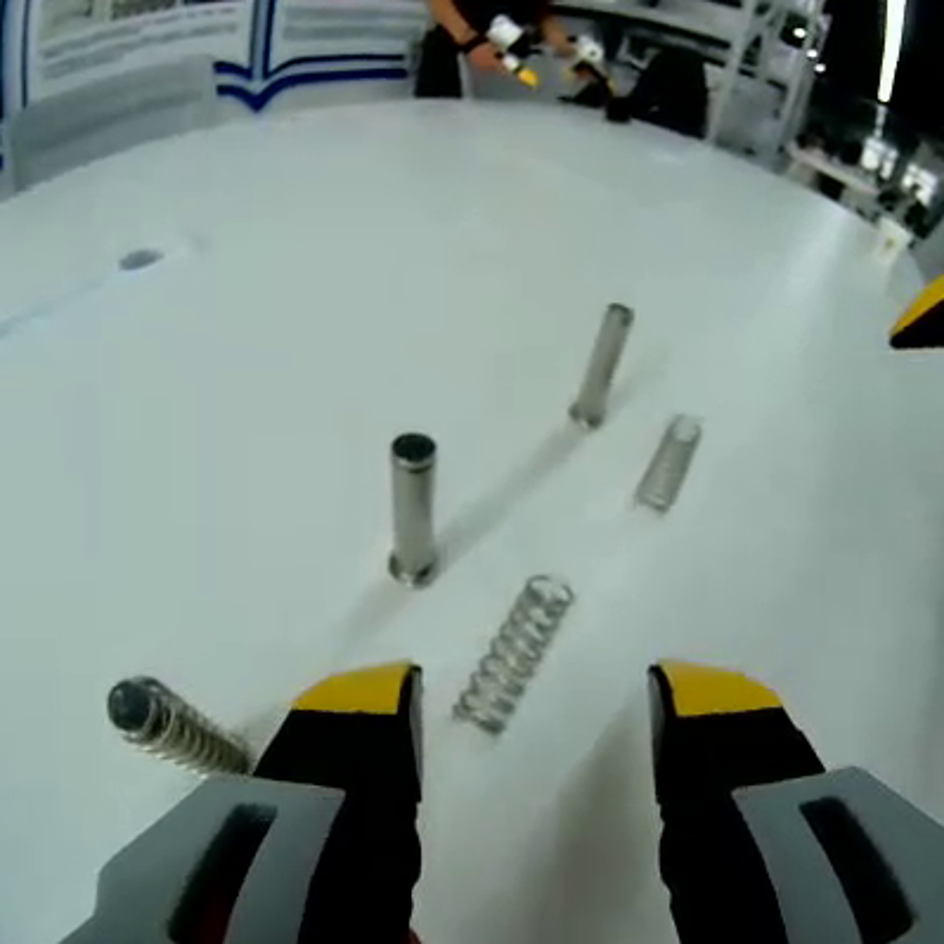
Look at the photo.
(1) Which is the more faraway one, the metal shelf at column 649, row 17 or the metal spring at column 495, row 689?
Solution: the metal shelf
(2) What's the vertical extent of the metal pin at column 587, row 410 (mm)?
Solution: 57mm
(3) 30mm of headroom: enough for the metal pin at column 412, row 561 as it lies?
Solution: no
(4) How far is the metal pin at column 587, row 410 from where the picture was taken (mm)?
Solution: 222mm
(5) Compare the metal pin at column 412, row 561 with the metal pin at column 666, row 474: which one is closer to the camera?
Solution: the metal pin at column 412, row 561
